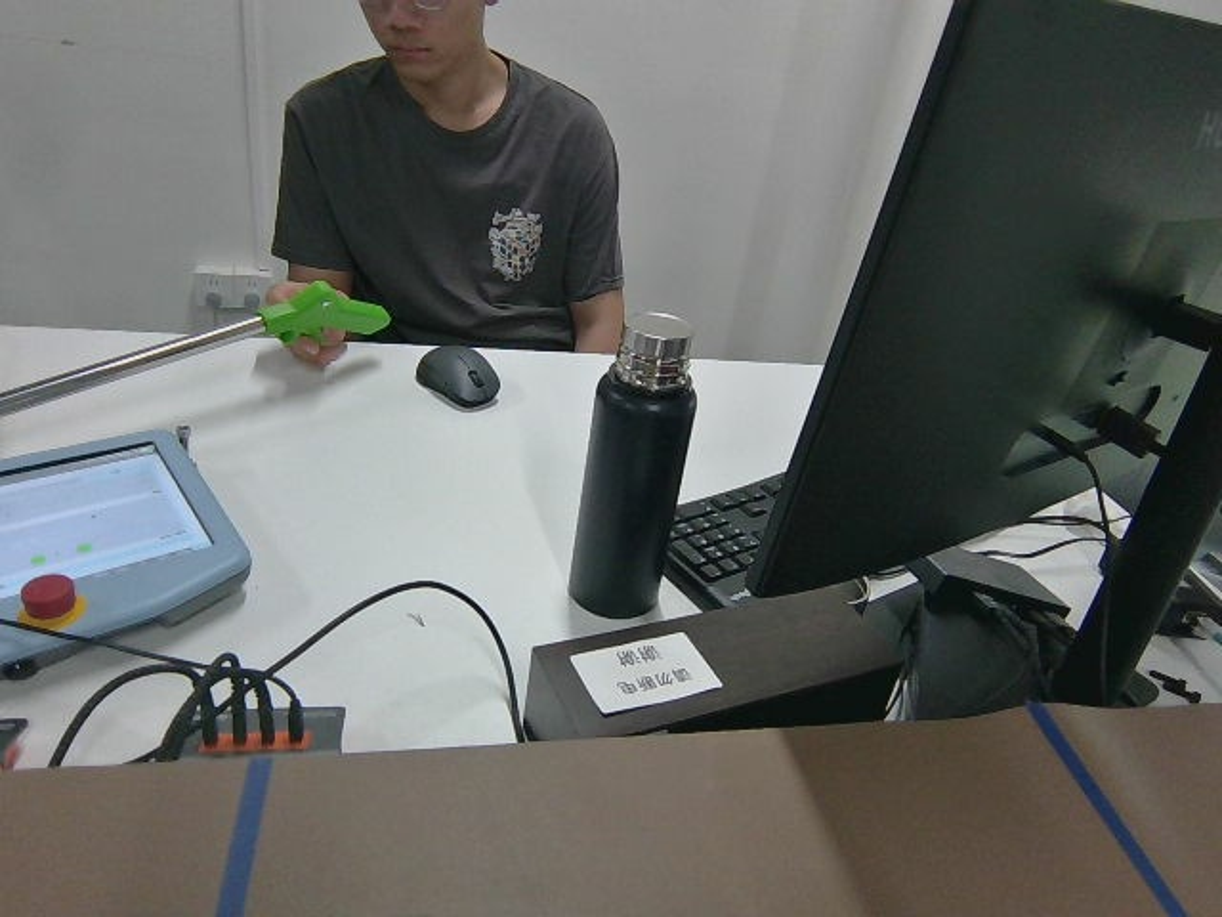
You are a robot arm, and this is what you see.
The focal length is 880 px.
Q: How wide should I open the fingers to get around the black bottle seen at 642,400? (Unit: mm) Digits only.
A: 65
